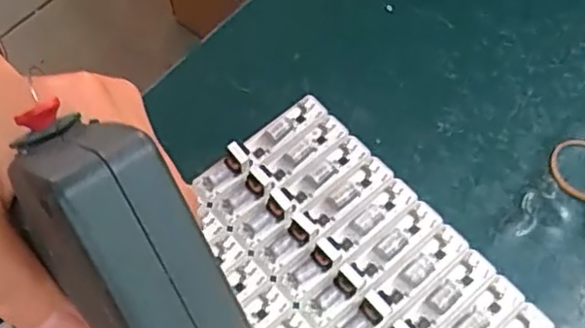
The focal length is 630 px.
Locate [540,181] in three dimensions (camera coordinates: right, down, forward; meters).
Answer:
(0.113, 0.008, 0.301)

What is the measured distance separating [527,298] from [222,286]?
17.1 cm

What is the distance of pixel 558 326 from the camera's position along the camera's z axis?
0.271m

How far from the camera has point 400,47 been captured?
1.090 feet

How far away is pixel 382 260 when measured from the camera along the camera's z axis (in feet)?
0.922

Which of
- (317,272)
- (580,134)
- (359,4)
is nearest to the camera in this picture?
(317,272)

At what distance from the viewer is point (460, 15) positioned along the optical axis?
340mm

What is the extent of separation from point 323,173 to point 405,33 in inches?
3.84

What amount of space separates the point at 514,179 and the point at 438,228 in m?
0.045

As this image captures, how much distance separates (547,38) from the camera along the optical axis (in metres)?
0.338

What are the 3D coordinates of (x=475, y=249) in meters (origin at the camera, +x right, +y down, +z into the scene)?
(0.079, 0.037, 0.285)

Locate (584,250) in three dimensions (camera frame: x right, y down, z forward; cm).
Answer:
(12.6, 3.7, 28.7)

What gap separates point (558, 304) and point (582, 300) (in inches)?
0.40

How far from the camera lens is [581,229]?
291 millimetres

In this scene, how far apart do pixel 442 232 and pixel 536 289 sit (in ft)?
0.144

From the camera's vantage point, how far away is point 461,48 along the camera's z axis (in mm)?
333

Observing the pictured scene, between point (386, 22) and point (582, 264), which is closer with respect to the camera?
point (582, 264)

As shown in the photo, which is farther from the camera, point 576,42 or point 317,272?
point 576,42

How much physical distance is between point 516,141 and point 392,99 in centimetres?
6.1

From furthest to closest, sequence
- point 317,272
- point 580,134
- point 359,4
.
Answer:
1. point 359,4
2. point 580,134
3. point 317,272

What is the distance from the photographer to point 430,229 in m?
0.289

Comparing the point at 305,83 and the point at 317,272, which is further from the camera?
the point at 305,83

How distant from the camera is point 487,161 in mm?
305
